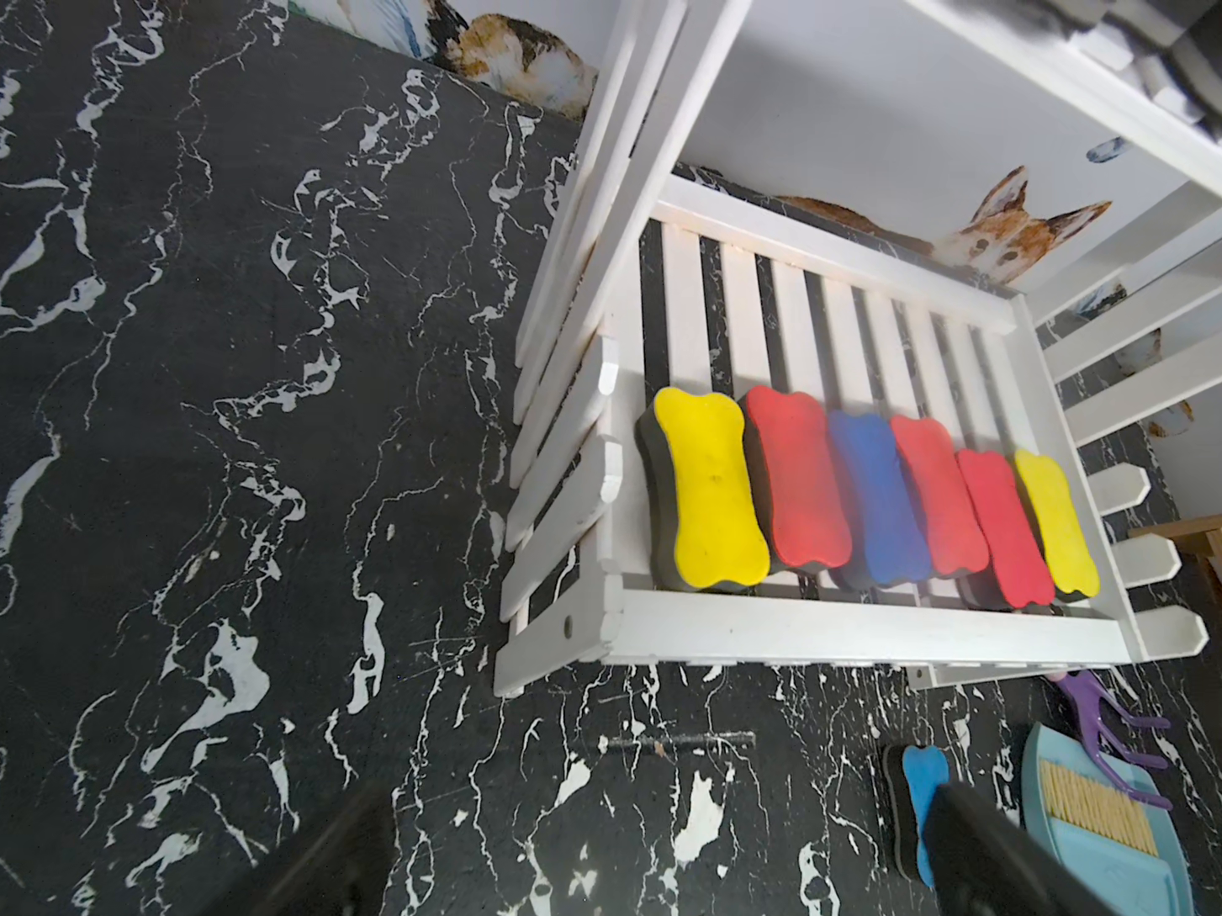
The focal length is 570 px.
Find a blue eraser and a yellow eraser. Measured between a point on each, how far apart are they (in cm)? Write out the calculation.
Blue eraser: pixel (891, 544), depth ≈ 22.4 cm
Yellow eraser: pixel (1070, 562), depth ≈ 27.2 cm
Gap in the image plane ≈ 10.7 cm
Depth gap = 27.2 - 22.4 = 4.8 cm
Distance = √(gap in the image plane² + depth gap²) = √(10.7² + 4.8²) = 11.7 cm
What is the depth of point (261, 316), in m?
0.307
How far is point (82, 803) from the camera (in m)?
0.216
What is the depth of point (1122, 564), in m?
0.292
